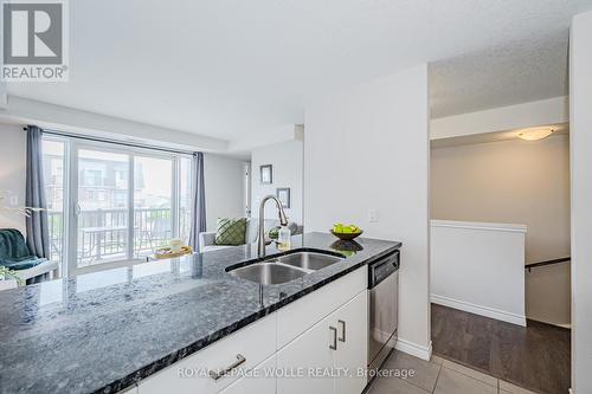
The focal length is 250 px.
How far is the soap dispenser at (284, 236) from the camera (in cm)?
183.9
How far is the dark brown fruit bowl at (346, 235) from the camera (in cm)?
208.6
